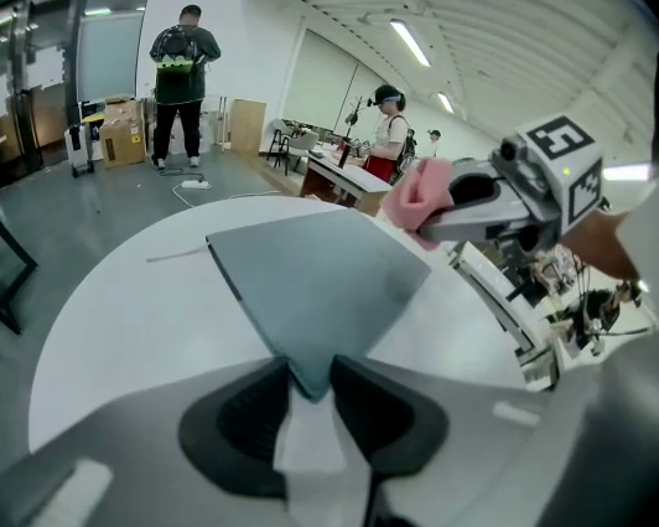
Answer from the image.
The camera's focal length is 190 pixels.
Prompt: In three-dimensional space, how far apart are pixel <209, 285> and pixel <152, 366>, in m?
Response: 0.069

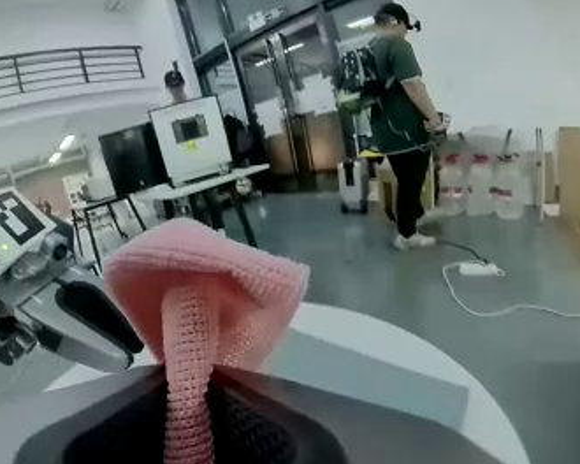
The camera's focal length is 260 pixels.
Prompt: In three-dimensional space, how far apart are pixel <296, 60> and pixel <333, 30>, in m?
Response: 0.654

